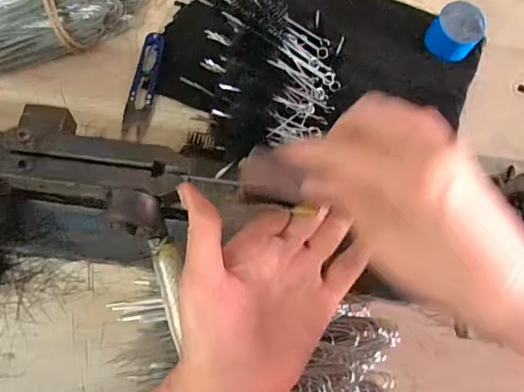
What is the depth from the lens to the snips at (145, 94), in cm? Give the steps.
Edges: (156, 32), (131, 139)
Physical size across the line of sight: about 11.2 cm
Size in pixels = sqrt((156 - 131)^2 + (139 - 32)^2) = 110 px
Focal length: about 470 px
Distance = focal length * physical size / size in pixels = 470 * 11.2 / 110 = 47.9 cm
